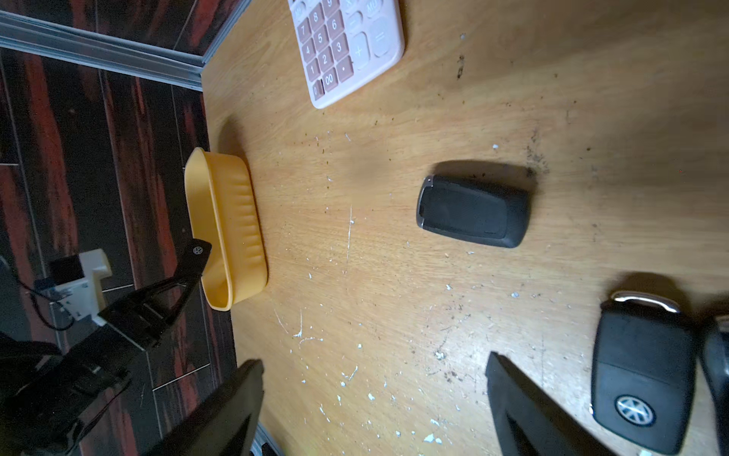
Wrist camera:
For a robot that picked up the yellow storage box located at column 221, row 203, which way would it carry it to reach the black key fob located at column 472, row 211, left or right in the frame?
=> Right
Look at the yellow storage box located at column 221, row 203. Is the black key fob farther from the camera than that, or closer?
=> Closer
